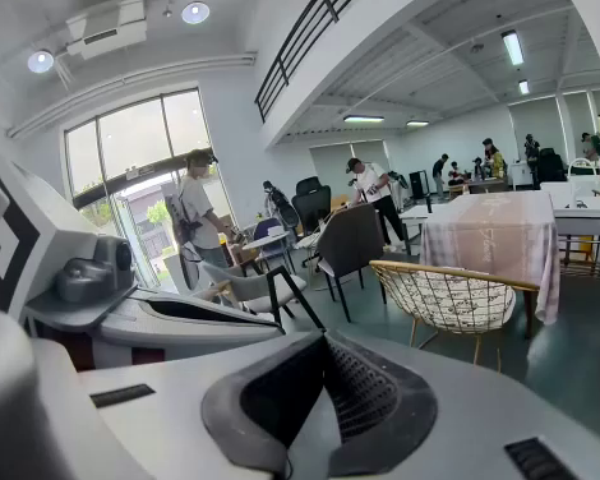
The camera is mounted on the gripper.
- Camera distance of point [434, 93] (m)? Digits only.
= 3.0
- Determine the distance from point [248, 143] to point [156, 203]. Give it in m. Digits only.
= 2.5
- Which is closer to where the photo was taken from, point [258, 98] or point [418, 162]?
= point [258, 98]
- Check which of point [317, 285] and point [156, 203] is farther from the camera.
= point [156, 203]
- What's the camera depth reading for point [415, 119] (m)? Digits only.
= 4.1
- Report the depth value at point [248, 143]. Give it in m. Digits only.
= 4.1
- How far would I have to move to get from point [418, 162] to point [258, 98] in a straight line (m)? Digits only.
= 4.9
